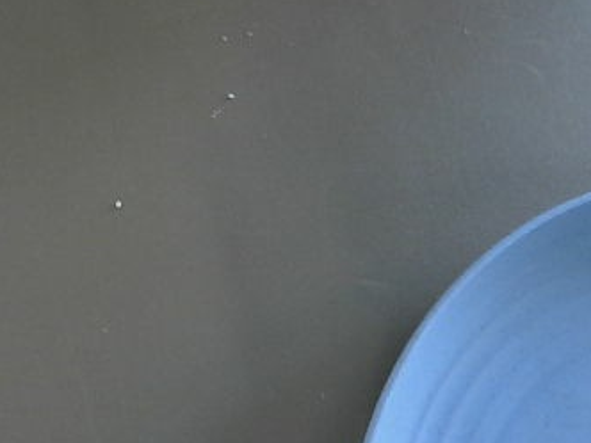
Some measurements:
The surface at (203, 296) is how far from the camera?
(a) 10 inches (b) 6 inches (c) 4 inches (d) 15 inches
(a)
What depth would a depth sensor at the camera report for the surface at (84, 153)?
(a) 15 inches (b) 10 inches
(b)
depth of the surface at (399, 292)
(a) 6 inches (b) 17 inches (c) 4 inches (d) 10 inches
(d)
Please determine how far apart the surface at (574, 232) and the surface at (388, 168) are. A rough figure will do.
2 inches
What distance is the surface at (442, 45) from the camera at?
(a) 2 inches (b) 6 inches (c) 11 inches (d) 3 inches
(c)
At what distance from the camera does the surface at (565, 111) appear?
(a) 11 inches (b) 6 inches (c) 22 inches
(a)
